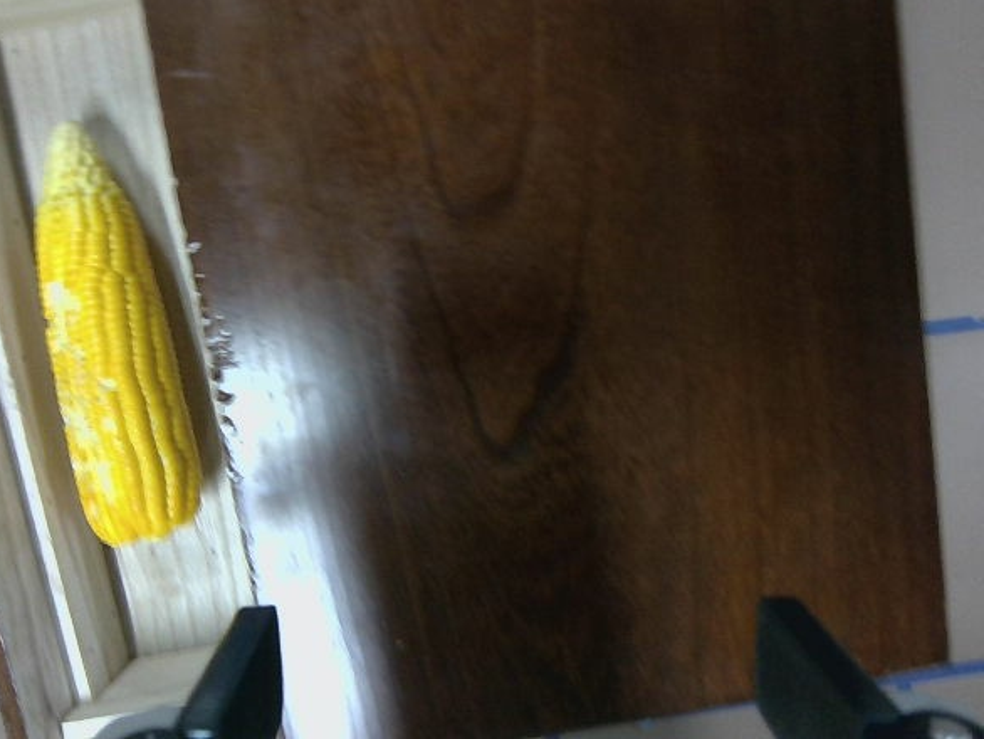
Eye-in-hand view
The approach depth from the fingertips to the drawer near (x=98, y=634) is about 19.2 cm.
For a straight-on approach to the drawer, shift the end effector 17.9 cm to the left and 10.3 cm down.
